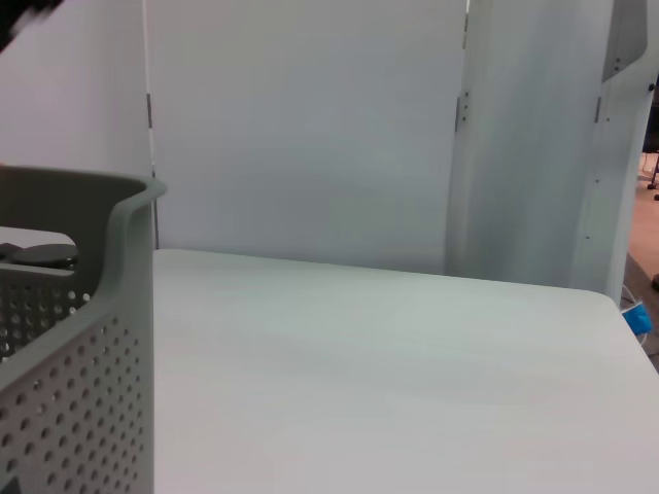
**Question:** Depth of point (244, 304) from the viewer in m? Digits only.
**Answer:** 0.67

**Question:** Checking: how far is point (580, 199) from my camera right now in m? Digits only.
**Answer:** 0.96

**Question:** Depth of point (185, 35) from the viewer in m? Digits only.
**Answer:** 0.78

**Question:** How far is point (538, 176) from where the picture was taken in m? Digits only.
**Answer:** 0.87

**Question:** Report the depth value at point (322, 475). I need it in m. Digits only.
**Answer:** 0.40

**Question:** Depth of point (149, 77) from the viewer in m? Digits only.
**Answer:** 0.80

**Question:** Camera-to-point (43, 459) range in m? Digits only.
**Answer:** 0.24

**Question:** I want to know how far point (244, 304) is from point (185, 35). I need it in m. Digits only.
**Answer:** 0.35

